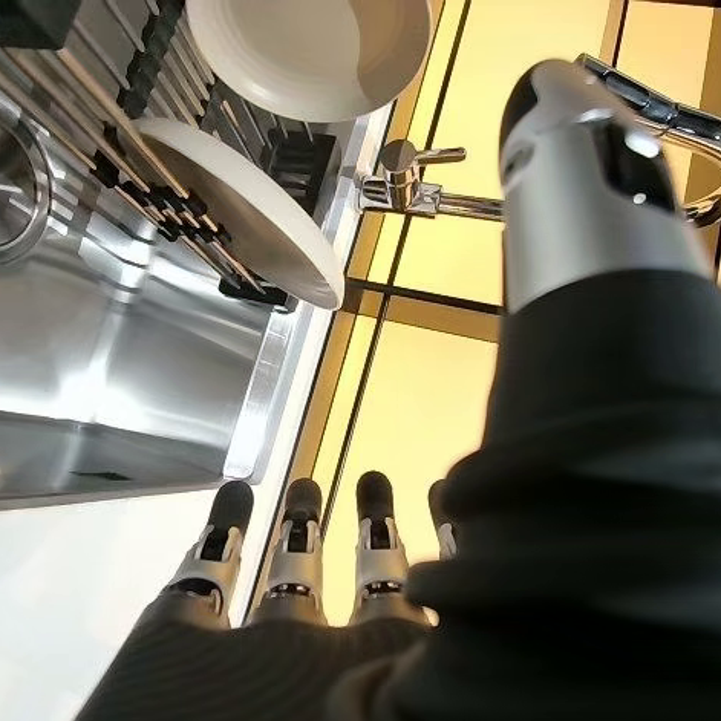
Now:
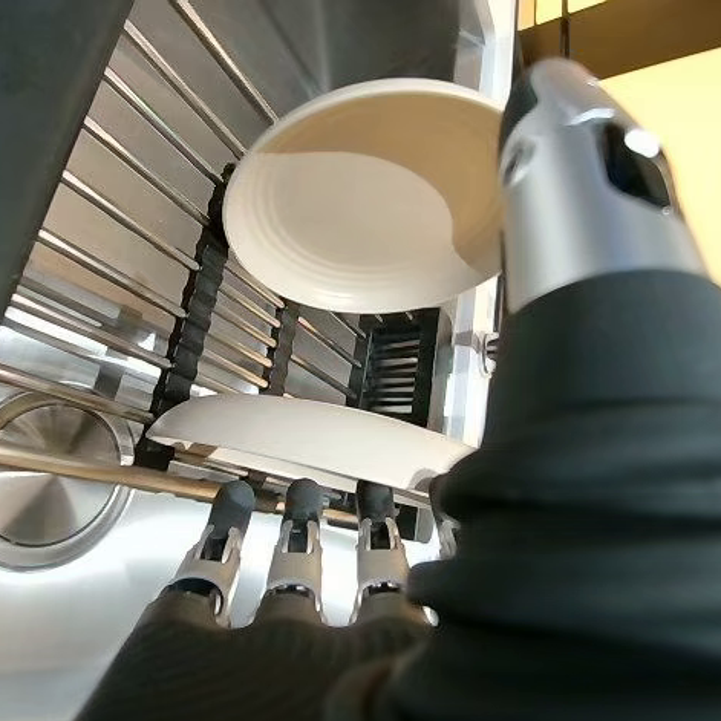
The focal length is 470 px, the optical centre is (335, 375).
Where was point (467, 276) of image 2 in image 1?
[361, 103]
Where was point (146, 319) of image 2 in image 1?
[115, 42]
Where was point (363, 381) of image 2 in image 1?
hidden
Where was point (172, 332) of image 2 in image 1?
[131, 63]
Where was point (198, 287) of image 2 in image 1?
[156, 32]
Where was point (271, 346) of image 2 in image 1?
[200, 116]
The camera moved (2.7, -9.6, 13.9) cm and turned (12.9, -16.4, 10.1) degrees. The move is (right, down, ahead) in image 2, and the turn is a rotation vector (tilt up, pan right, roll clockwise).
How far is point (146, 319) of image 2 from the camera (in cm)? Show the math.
In image 1: (115, 42)
Lens distortion: small
With the camera's turn undone = (115, 42) rotated by (-12.9, 16.4, -10.1) degrees = (242, 226)
Shift in x = 242 - 146 = 96 px
Pixels from centre = 242 - 335 = -93 px
Depth = (focal length * move right - pixels from centre * move ahead) / shift = (470 * 2.7 - (-93) * 13.9) / 96 = (1269 - (-1292.7)) / 96 = 2561.7 / 96 = 26.7 cm
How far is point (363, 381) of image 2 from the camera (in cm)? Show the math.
In image 1: hidden, so can't triangulate
Estimated depth: about 45.0 cm
